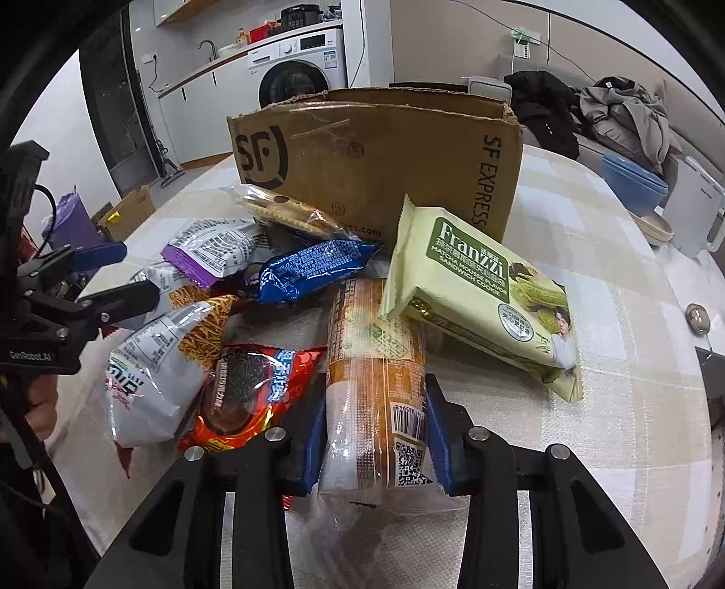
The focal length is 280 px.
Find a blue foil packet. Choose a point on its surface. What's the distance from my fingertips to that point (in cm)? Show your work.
Where the fingertips would meet: at (376, 390), depth ≈ 12.9 cm
Blue foil packet: at (290, 277), depth ≈ 14.5 cm
Forward = object depth − fingertip depth = 14.5 − 12.9 = 1.6 cm
Right of the fingertips ≈ -4.7 cm
Down from the fingertips ≈ -5.7 cm
Distance = √(forward² + right² + down²) = √(1.6² + (-4.7)² + (-5.7)²) = 7.6 cm
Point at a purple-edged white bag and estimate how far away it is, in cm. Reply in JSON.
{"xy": [207, 250], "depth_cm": 15.4}
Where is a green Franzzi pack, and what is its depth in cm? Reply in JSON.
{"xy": [454, 279], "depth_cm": 12.1}
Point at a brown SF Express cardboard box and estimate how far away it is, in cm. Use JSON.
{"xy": [345, 152], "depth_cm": 15.6}
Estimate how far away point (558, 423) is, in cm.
12.7
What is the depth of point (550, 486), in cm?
5.3
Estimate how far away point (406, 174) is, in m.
0.15
